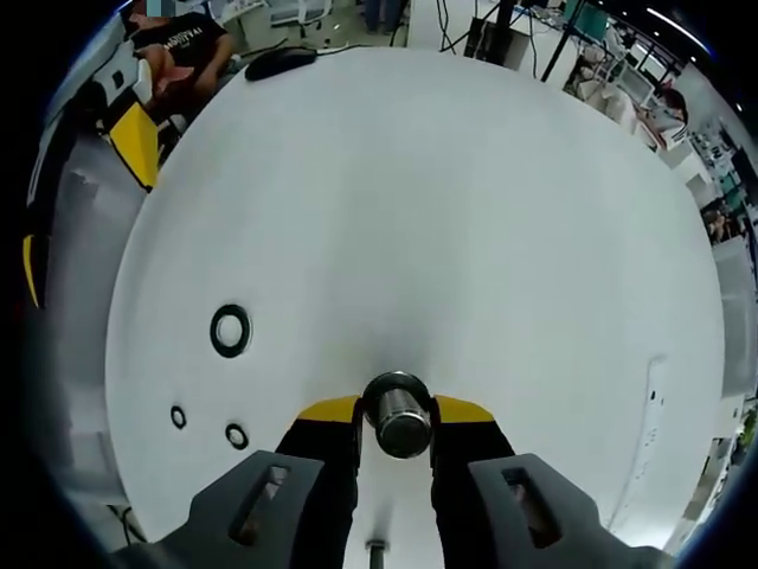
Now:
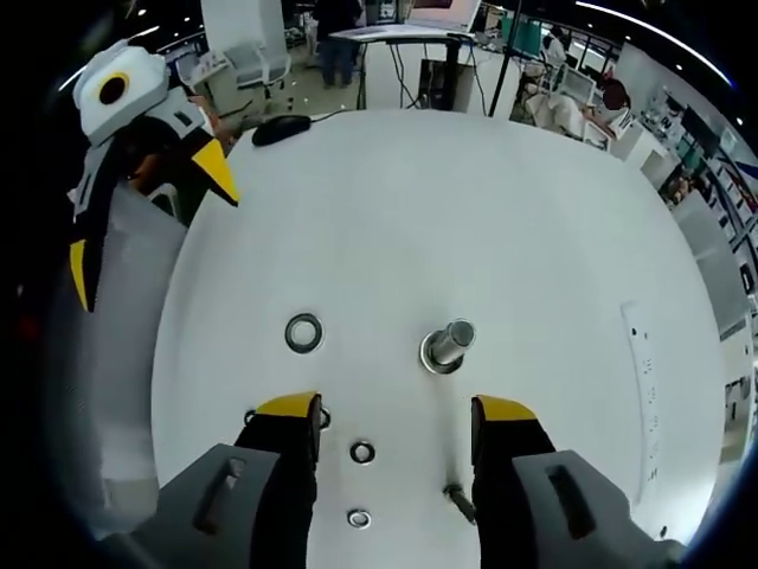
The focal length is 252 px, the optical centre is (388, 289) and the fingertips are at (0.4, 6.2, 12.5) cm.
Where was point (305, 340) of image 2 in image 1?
[231, 341]
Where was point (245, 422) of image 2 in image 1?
[173, 419]
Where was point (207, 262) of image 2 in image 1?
[165, 219]
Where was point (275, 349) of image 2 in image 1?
[200, 349]
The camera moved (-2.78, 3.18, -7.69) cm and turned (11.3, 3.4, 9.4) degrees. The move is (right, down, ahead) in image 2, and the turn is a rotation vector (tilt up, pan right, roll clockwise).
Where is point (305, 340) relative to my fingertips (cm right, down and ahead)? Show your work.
Match in image 1: (231, 341)
Lens distortion: too large to triangulate
Depth: about 19.9 cm
Right of the camera: about -6.9 cm
Down from the camera: about 4.3 cm
From the fingertips = (right, down, depth) - fingertips = (-6.9, 4.3, 19.9) - (0.4, 6.2, 12.5) = (-7.3, -1.9, 7.4) cm
Would the fingertips close on that exact spot? no
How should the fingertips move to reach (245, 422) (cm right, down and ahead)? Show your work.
Match in image 1: (173, 419)
Lens distortion: too large to triangulate
Depth: about 16.4 cm
Right of the camera: about -11.9 cm
Down from the camera: about 11.2 cm
From the fingertips = (right, down, depth) - fingertips = (-11.9, 11.2, 16.4) - (0.4, 6.2, 12.5) = (-12.3, 5.0, 3.9) cm
Would the fingertips close on that exact spot? no
